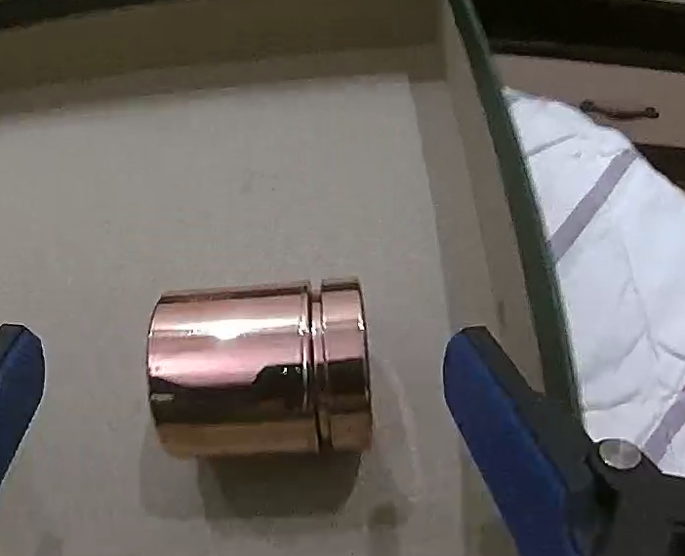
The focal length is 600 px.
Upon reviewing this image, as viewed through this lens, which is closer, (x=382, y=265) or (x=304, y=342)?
(x=304, y=342)

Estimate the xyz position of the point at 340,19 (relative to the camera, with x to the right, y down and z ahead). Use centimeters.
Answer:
(0.1, -10.7, 23.5)

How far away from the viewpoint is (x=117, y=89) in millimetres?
250

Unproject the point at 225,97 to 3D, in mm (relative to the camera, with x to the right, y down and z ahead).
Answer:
(-49, -77, 244)

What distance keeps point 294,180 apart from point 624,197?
0.123m

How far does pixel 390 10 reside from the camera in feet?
0.760

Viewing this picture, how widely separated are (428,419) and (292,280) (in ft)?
0.210

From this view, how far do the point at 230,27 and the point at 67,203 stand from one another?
0.102 metres

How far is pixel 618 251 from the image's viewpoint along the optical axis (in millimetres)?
191

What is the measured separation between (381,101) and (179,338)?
0.144m

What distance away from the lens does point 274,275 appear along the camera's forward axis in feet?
0.649

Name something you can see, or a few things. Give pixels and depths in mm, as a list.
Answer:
- tray floor (58, 192): 222 mm
- rose-gold cylindrical tin (262, 373): 131 mm

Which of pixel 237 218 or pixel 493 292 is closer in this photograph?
pixel 493 292

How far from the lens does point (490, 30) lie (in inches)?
35.11

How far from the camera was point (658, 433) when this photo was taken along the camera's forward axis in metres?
0.158

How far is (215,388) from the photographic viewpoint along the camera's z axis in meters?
0.130

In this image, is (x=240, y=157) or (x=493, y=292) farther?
(x=240, y=157)

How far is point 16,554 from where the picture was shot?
0.486ft
